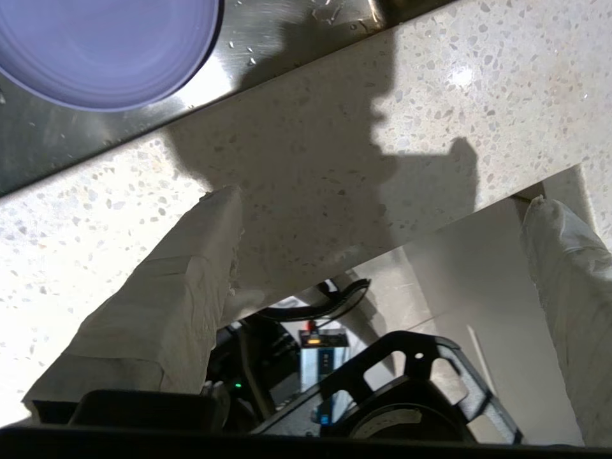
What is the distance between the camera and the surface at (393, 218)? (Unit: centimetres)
20.3cm.

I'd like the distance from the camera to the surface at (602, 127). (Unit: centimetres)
20.2cm.

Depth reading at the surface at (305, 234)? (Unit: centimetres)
20.2cm.

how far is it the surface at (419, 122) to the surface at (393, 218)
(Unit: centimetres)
4.9cm.

